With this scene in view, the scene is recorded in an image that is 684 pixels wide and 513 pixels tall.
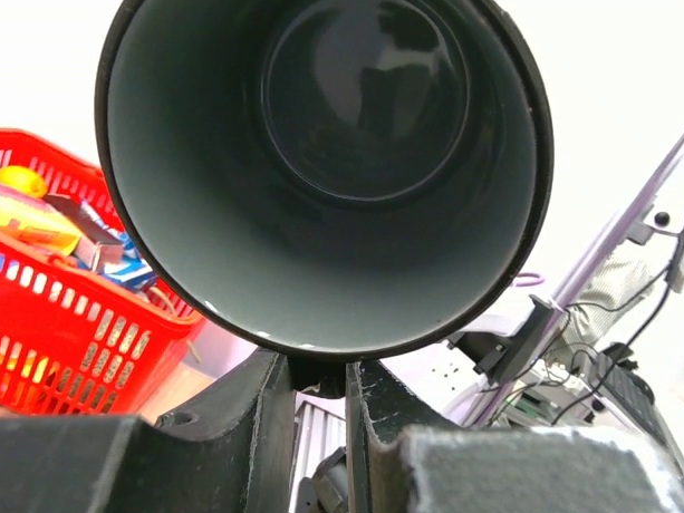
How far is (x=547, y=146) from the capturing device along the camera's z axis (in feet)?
0.258

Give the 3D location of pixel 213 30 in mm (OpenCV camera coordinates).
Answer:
(-31, -54, 104)

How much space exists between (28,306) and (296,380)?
1.672 ft

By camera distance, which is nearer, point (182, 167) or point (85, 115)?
point (182, 167)

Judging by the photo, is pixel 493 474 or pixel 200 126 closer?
pixel 493 474

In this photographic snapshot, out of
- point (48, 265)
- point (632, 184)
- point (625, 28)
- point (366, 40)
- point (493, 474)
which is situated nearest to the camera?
point (493, 474)

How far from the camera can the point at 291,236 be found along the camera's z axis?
128mm

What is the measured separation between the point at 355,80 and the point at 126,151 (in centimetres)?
6.5

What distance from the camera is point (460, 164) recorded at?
0.120 meters

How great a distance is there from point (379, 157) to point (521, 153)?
0.051 meters

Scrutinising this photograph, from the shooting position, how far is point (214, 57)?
0.358 ft

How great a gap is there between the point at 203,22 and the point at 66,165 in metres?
0.761

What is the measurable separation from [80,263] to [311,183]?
617 mm

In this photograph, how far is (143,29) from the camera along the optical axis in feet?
0.284

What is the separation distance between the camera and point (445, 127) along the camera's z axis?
0.124 meters

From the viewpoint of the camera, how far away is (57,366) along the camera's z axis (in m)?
0.511

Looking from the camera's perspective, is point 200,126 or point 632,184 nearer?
point 200,126

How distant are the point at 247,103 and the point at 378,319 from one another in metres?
0.073

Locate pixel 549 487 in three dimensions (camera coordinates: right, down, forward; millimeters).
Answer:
(15, 16, 30)

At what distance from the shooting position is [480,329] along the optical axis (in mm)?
509

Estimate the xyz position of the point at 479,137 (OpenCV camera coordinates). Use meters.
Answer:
(0.035, -0.030, 0.111)

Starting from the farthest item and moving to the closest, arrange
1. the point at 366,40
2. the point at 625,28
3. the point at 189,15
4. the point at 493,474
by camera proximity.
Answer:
the point at 625,28 > the point at 366,40 > the point at 189,15 > the point at 493,474

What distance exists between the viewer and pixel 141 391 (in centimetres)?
52.4
